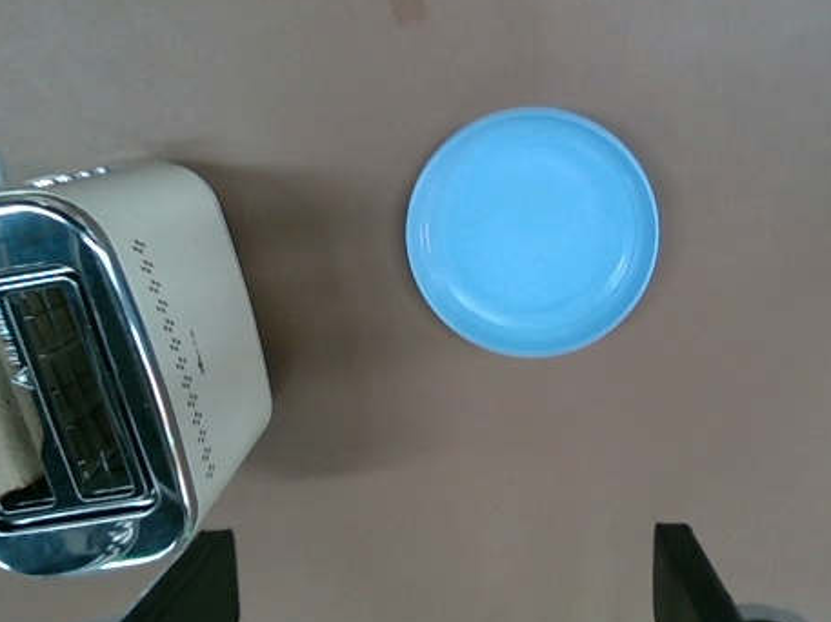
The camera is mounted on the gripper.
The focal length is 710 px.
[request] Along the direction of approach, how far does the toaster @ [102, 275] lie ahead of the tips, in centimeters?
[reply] That'd be 24.2 centimeters.
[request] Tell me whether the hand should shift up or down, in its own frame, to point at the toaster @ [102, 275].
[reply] It's up.
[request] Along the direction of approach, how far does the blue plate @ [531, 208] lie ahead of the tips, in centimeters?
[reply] That'd be 40.7 centimeters.
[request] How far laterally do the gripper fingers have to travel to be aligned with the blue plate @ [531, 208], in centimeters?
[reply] Looks like 3.9 centimeters to the right.
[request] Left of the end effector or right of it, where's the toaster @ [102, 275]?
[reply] left
